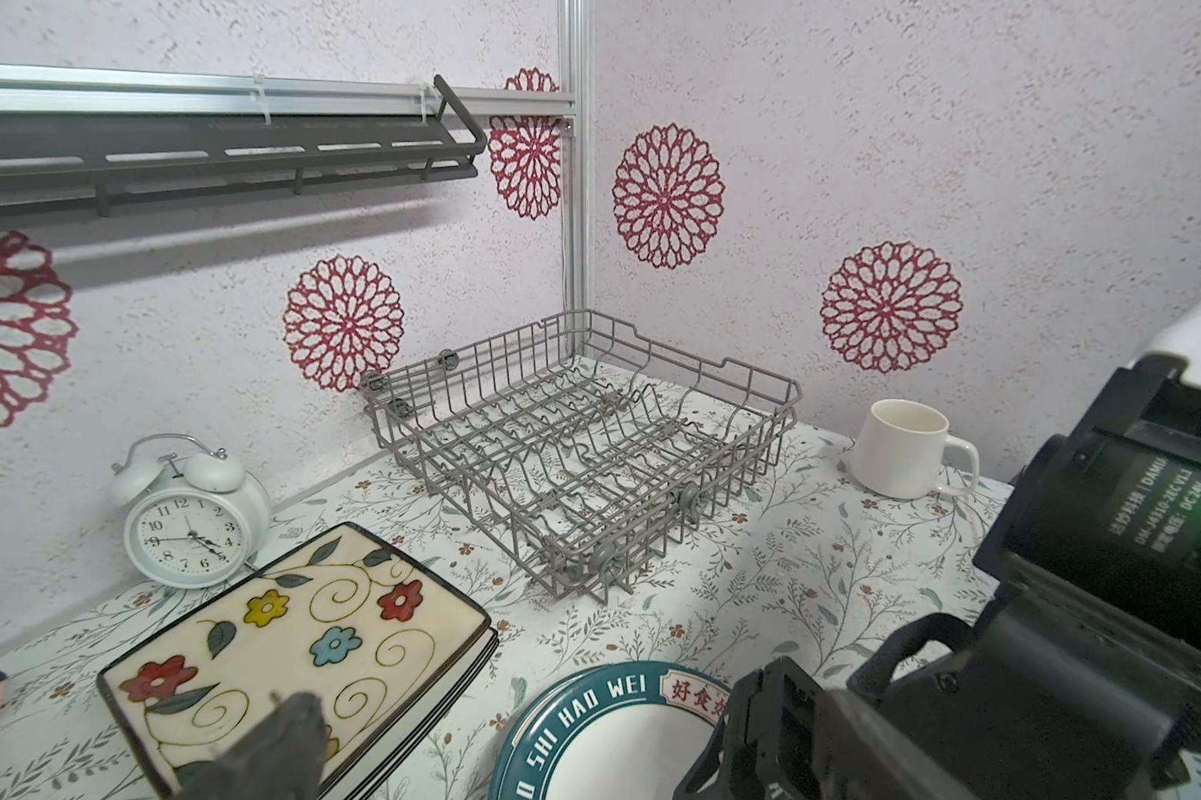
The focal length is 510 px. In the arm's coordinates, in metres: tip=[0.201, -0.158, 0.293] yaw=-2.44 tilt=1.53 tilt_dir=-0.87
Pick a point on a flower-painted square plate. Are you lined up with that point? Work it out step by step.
Flower-painted square plate: pixel (347, 626)
Spot straight below the gripper: below the image
Offset right in the image ≈ -0.190 m
Offset up in the image ≈ 0.240 m
Image right, in the arm's axes = (cos(yaw), sin(yaw)) = (cos(-2.44), sin(-2.44)) = (-0.764, -0.645)
Image up, in the arm's axes = (-sin(yaw), cos(yaw)) = (0.645, -0.764)
Move = offset right * image right + offset up * image up = -0.190 * (-0.764, -0.645) + 0.240 * (0.645, -0.764) = (0.300, -0.061) m
Goal = tip + move = (0.201, -0.158) + (0.300, -0.061) = (0.501, -0.219) m
Distance to move = sqrt(0.300^2 + (-0.061)^2) = 0.306 m
Lined up (within 0.02 m)? 0.306 >= 0.02, so no
